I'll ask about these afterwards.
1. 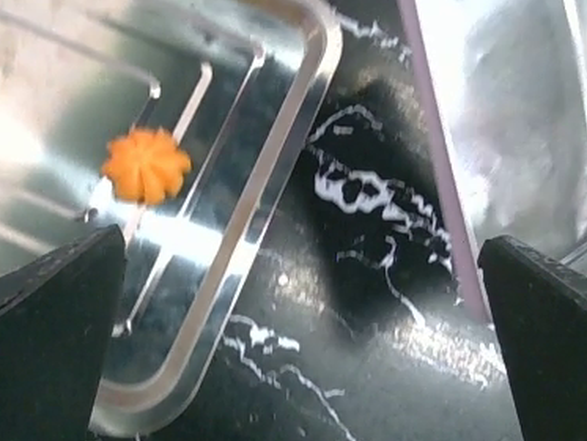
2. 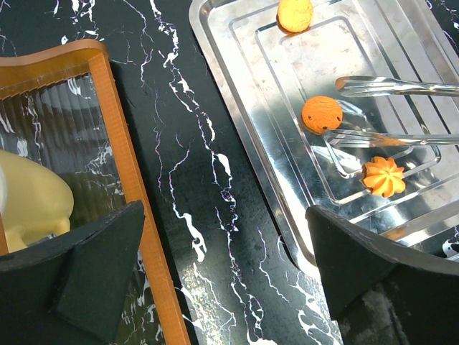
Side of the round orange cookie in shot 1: left.
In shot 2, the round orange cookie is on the right.
